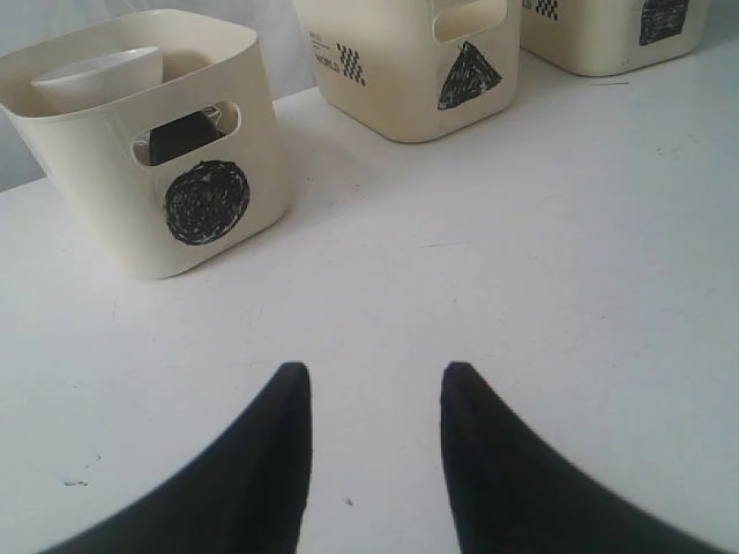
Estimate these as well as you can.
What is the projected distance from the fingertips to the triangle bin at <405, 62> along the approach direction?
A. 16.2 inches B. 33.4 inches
A.
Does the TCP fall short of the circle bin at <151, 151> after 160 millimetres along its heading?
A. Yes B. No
A.
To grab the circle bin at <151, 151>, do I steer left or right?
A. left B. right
A.
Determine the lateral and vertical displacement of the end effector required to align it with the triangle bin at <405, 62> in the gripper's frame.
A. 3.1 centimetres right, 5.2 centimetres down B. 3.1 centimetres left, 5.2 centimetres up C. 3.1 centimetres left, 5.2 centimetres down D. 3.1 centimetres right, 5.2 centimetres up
D.
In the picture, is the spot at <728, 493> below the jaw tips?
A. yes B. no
A.
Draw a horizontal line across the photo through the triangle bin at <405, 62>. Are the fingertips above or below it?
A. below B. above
A.
